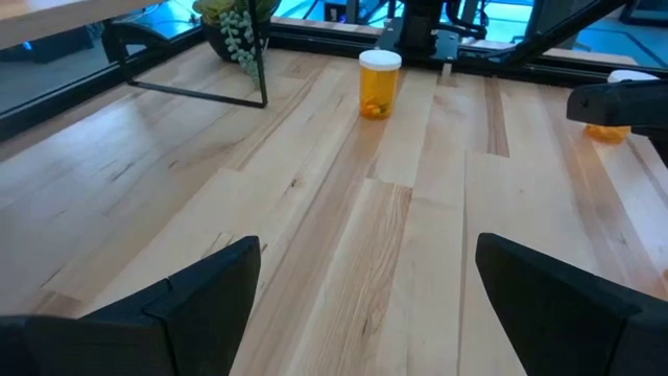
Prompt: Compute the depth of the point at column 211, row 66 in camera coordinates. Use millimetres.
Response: 501 millimetres, roughly.

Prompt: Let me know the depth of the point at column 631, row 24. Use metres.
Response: It's about 3.60 metres away.

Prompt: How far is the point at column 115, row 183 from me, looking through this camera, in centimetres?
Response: 29 centimetres or so.

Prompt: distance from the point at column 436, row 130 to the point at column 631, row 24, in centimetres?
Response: 476 centimetres or so.

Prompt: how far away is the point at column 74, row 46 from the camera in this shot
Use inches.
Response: About 110 inches from the camera.

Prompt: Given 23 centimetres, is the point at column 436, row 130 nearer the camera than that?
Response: no

